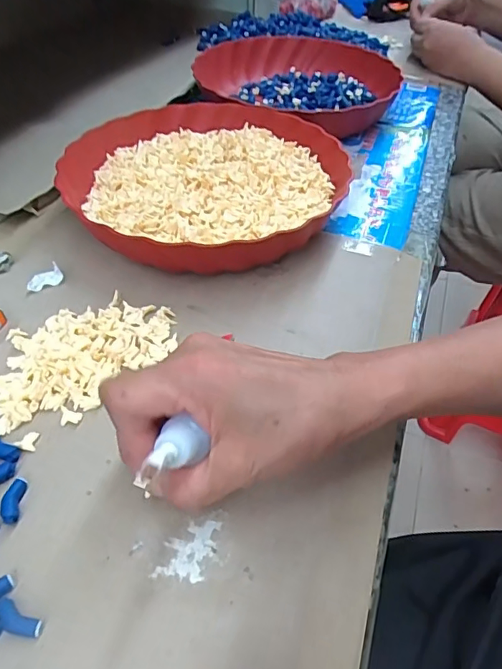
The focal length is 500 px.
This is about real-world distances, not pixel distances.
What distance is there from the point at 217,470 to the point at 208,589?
0.06 metres

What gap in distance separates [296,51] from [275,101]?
95mm

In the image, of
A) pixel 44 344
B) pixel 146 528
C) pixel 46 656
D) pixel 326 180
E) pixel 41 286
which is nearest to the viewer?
pixel 46 656

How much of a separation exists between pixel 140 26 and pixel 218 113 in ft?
1.17

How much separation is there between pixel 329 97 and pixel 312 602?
57.2 centimetres

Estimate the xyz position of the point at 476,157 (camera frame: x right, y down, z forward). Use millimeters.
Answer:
(368, -290, 817)

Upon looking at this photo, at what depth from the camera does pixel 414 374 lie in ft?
0.86

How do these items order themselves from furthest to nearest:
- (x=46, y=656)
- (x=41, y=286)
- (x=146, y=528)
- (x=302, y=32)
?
(x=302, y=32), (x=41, y=286), (x=146, y=528), (x=46, y=656)

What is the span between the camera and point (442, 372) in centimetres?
26.8

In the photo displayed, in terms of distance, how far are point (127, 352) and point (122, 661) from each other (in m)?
0.17

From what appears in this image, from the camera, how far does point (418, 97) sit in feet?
2.17

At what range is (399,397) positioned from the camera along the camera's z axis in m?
0.25

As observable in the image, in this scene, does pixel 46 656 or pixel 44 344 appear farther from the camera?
pixel 44 344

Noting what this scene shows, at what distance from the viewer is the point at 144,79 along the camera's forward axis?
2.458ft

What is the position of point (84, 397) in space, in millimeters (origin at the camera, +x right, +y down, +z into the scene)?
(-102, 39, 312)

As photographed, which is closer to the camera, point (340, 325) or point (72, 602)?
point (72, 602)

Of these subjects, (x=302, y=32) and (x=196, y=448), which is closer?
(x=196, y=448)

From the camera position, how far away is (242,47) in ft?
2.15

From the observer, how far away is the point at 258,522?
0.26 m

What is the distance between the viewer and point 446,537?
0.39m

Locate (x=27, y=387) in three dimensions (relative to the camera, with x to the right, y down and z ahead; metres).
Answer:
(-0.137, 0.032, 0.310)

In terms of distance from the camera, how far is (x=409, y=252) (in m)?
0.44

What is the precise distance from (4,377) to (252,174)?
0.879 feet
